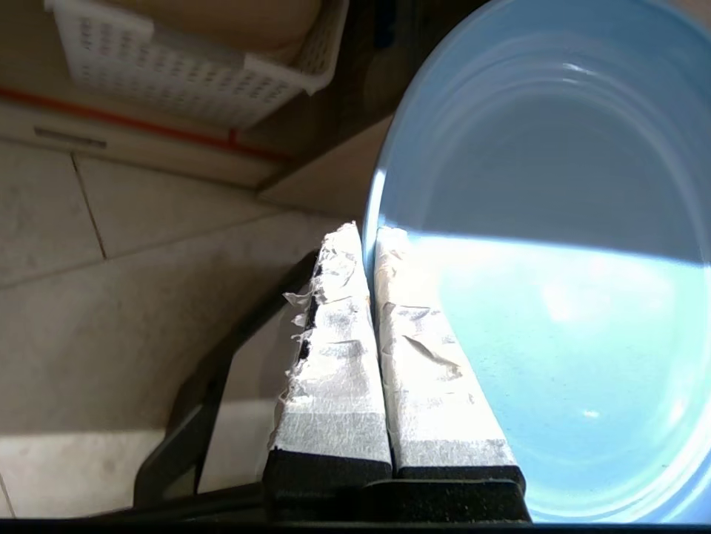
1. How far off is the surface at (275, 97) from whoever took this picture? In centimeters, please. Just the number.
49.8
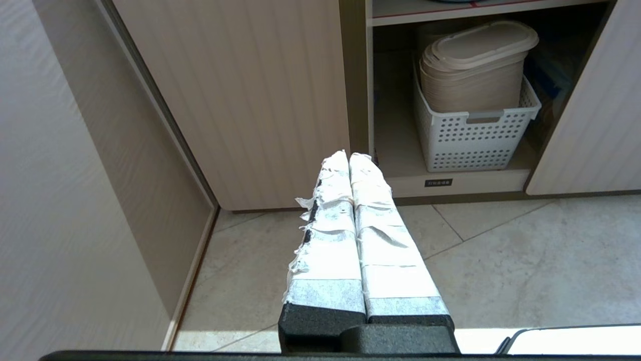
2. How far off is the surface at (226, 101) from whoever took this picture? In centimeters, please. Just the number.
72.1
